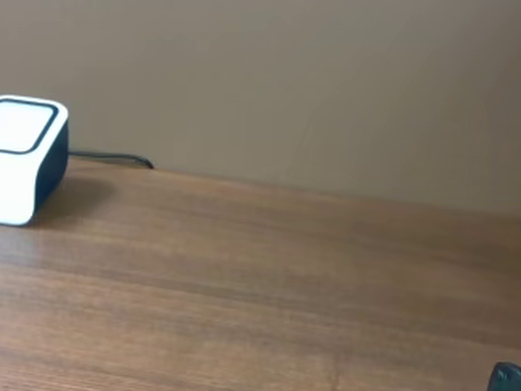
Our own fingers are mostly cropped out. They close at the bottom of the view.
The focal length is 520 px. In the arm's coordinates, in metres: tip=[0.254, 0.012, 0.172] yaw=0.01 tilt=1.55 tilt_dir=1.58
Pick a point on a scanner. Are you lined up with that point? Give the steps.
Scanner: pixel (8, 161)
Where the gripper would land if lowered straight down: below the picture
Gap right in the picture ≈ -0.193 m
Gap up in the picture ≈ 0.365 m
Picture right, in the arm's axes = (cos(yaw), sin(yaw)) = (cos(0.01), sin(0.01)) = (1.000, 0.010)
Picture up, in the arm's axes = (-sin(yaw), cos(yaw)) = (-0.010, 1.000)
Move = gap right × picture right + gap up × picture up = -0.193 × (1.000, 0.010) + 0.365 × (-0.010, 1.000) = (-0.197, 0.363) m
New position = tip + move = (0.254, 0.012) + (-0.197, 0.363) = (0.057, 0.375) m
Distance to move = √((-0.197)² + 0.363²) = 0.413 m
Lined up (within 0.02 m)? 0.413 ≥ 0.02, so no
